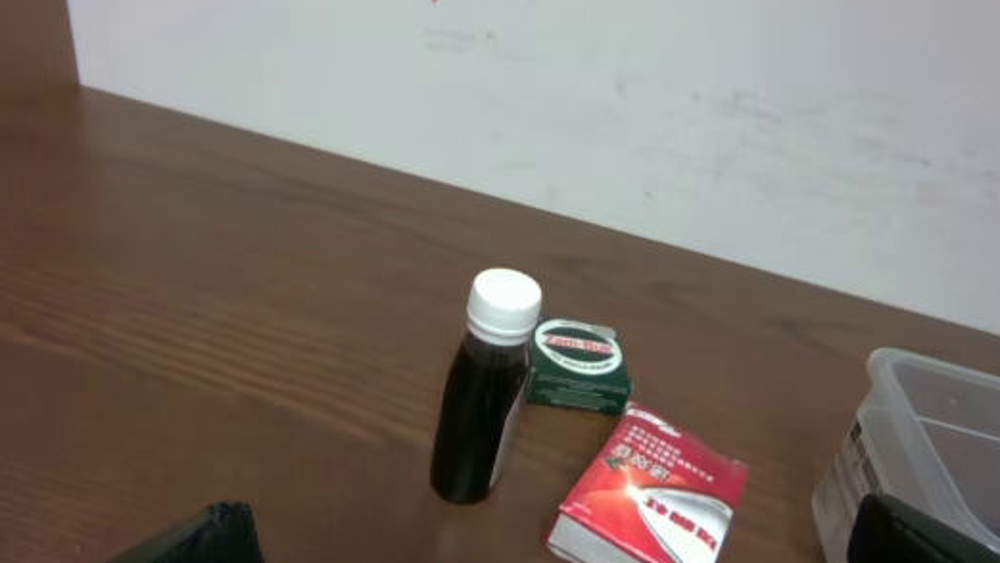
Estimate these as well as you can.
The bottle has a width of 0.036m.
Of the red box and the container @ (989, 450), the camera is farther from the container.
